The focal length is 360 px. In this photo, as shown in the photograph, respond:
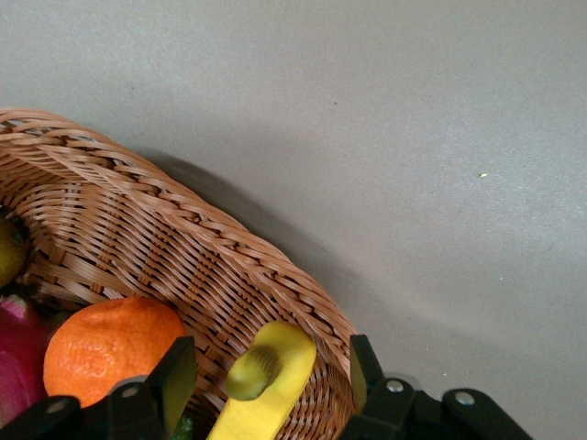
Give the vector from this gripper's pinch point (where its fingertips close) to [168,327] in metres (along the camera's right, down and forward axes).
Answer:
(-0.065, 0.004, 0.047)

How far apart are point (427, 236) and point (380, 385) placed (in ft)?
0.43

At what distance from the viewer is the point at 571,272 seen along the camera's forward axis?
0.22m

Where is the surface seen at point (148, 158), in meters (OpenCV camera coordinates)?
(-0.100, -0.043, 0.239)

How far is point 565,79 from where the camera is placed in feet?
0.66

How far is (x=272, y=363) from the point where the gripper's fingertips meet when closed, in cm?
2.4

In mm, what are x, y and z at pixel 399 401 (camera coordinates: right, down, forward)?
(30, 53, 103)

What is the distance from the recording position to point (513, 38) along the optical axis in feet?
0.66

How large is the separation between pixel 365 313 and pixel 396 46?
0.17 metres

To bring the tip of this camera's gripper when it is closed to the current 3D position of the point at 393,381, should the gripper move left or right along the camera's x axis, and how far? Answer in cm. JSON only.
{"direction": "right", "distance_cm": 4.2}

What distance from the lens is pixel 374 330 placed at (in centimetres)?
23.9

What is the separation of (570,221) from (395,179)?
4.21 inches

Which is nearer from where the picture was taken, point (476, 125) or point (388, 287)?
point (476, 125)

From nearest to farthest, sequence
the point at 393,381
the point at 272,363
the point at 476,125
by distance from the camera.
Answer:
1. the point at 393,381
2. the point at 272,363
3. the point at 476,125

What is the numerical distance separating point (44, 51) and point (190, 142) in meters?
0.12

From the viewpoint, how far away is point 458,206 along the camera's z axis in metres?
0.22

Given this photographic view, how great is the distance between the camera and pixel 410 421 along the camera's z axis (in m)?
0.10

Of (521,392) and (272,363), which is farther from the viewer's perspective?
(521,392)

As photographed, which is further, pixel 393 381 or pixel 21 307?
pixel 21 307

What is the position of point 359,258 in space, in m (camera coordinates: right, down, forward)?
(0.042, 0.024, 0.232)

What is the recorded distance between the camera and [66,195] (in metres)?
0.23

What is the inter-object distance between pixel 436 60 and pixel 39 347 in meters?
0.29

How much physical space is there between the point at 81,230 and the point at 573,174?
1.022 ft

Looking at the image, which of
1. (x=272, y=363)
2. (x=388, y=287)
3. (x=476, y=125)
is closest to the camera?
(x=272, y=363)

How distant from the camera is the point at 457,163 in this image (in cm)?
21.5

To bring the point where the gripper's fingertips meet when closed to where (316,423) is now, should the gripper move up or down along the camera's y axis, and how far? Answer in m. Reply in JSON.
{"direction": "down", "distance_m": 0.077}

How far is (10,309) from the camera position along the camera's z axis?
212 millimetres
